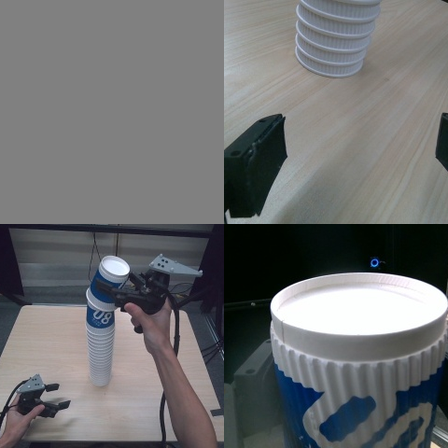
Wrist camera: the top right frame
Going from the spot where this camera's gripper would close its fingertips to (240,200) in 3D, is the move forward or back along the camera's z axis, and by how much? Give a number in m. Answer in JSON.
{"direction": "back", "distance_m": 0.046}

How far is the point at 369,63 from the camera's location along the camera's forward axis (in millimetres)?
238

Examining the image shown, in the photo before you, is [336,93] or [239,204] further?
[336,93]

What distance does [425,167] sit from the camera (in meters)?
0.158

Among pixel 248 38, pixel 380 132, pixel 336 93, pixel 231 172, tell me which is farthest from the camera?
pixel 248 38

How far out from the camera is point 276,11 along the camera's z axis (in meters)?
0.283

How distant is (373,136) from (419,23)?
0.936 feet

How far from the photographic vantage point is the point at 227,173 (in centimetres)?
6.4

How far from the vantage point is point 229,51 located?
0.206 meters

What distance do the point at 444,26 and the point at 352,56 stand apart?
0.284 m

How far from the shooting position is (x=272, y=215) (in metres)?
0.117

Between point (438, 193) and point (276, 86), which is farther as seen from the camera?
point (276, 86)

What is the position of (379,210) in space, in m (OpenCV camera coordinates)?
(0.028, 0.064, 0.129)

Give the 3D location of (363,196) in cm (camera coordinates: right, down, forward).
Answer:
(1.8, 5.6, 13.4)

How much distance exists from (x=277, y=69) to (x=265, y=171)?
0.145 m

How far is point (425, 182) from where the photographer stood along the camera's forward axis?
149mm

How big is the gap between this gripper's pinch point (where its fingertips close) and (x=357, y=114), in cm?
7.0

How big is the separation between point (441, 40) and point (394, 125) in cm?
23.1

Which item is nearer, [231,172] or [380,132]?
[231,172]

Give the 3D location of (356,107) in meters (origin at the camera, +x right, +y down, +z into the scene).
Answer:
(0.019, -0.004, 0.187)

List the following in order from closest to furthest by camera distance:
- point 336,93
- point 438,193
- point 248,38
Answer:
point 438,193 < point 336,93 < point 248,38

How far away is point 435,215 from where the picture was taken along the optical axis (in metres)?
0.134

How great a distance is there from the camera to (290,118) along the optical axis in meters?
0.165

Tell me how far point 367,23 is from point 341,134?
10.0 centimetres

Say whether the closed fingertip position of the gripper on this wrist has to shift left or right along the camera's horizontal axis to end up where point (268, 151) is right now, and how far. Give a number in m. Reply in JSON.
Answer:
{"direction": "left", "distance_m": 0.039}

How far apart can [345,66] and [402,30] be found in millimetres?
177

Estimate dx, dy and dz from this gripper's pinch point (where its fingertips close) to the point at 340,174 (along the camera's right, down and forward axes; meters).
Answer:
(-0.010, 0.037, 0.029)
